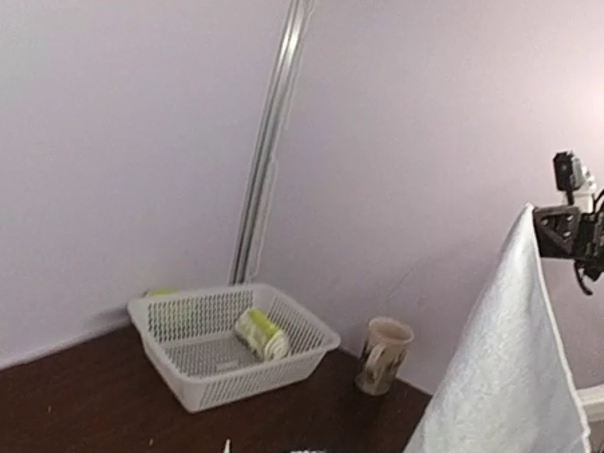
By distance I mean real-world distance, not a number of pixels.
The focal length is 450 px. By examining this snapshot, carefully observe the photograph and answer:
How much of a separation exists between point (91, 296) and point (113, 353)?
0.12 metres

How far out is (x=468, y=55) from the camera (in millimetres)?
847

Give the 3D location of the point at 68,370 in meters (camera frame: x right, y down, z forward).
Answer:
(-0.422, 0.251, 0.708)

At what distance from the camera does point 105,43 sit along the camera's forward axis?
26.75 inches

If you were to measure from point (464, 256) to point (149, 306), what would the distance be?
645 millimetres

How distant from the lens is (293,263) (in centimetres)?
114.0

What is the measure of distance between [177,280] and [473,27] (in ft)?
2.85

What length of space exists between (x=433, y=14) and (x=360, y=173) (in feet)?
1.30

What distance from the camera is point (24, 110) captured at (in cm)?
60.2

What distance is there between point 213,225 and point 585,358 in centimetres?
90.5

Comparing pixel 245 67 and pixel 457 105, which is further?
pixel 245 67

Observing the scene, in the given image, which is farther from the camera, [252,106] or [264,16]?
[252,106]

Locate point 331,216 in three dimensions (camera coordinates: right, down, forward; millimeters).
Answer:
(70, -24, 1064)

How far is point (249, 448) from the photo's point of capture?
649 mm

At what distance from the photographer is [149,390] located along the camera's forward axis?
72.2 cm

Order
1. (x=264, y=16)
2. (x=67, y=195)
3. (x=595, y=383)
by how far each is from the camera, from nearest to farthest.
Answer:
(x=67, y=195)
(x=595, y=383)
(x=264, y=16)

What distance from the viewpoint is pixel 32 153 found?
25.15 inches

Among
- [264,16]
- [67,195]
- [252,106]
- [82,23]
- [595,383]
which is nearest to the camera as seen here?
[82,23]

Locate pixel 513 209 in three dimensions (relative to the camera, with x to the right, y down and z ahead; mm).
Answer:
(423, -39, 836)

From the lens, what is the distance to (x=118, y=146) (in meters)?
0.78

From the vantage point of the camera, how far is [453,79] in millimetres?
870

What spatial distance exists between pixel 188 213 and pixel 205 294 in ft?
0.65

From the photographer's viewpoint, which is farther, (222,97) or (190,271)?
(190,271)
